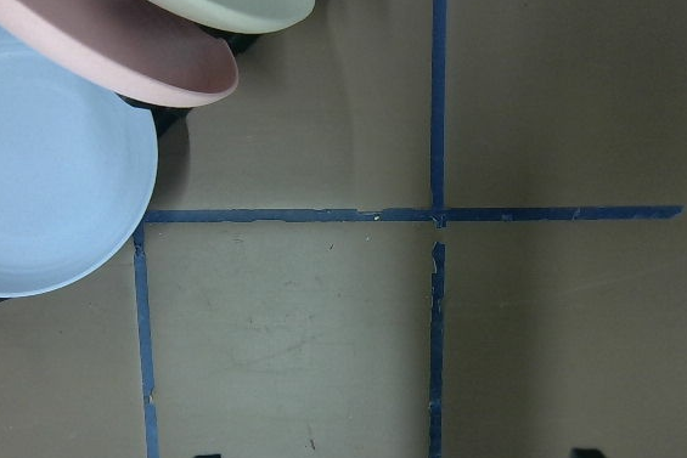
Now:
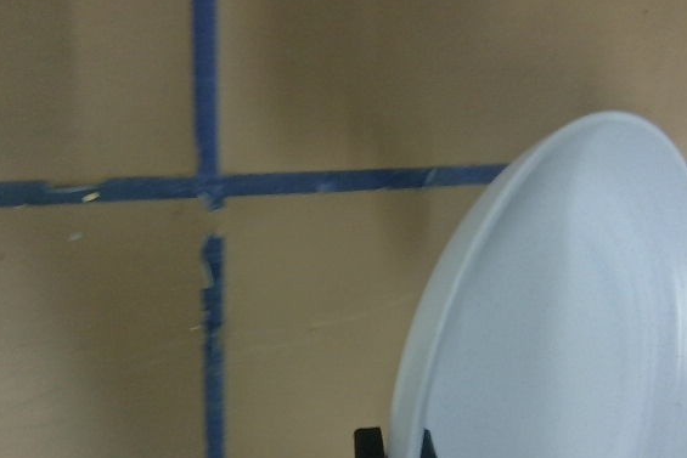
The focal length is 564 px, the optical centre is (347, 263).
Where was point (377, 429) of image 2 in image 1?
on the gripper
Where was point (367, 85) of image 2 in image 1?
[533, 157]
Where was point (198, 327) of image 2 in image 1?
[429, 297]
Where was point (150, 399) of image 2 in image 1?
[396, 338]
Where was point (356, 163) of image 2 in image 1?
[526, 202]
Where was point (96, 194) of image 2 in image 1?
[378, 217]
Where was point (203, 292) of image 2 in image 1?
[433, 276]
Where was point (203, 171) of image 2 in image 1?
[435, 206]
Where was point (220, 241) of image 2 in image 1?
[443, 246]
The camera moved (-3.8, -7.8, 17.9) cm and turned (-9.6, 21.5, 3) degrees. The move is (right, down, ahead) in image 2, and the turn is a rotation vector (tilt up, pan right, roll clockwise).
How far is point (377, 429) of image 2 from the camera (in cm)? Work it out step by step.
Same point in image 1: it moves with the camera, so can't triangulate
Depth ≈ 15.7 cm
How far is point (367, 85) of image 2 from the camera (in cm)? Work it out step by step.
Same point in image 1: (533, 157)
Lens distortion: small
Without the rotation = (533, 157) rotated by (9.6, -21.5, -3) degrees = (310, 58)
Disparity in x = 310 − 367 = -57 px
Pixels from centre = 310 − 347 = -37 px
Depth = (focal length × move right − pixels from centre × move ahead) ÷ disparity = (564 × (-3.8) − (-37) × 17.9) ÷ (-57) = (-2143.2 − (-662.3)) ÷ (-57) = -1480.9 ÷ (-57) = 26.0 cm
